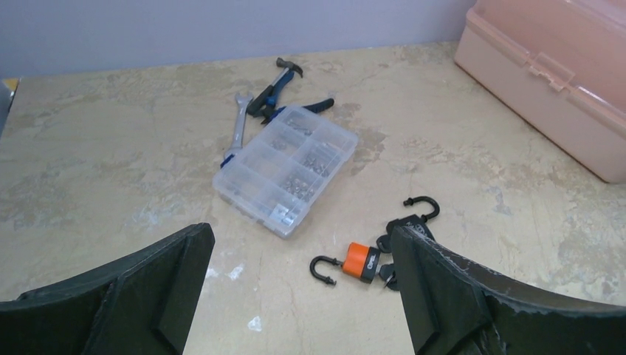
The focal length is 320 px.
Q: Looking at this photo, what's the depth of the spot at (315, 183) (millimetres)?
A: 453
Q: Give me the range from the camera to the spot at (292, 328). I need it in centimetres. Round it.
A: 38
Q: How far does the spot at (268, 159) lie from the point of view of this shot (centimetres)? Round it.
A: 47
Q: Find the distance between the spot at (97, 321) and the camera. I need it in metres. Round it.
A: 0.07
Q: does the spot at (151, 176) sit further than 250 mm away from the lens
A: Yes.
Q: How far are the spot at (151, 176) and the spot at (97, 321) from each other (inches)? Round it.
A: 18
